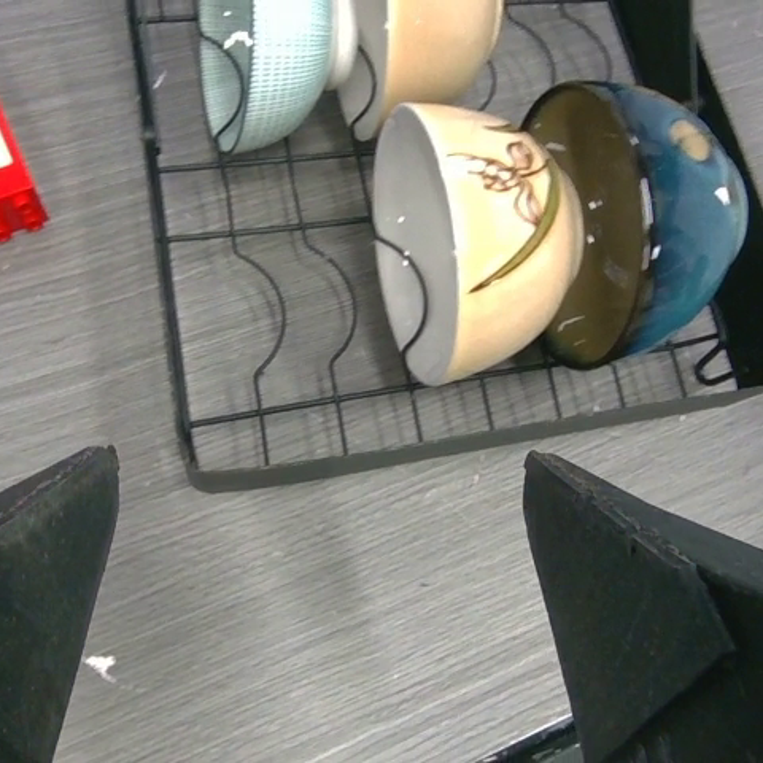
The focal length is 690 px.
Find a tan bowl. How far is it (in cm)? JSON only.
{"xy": [477, 215], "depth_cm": 23.6}
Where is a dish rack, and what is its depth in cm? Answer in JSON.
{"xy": [304, 406], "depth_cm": 31.3}
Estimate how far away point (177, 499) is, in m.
0.32
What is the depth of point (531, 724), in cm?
31.1
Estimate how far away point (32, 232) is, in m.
0.34
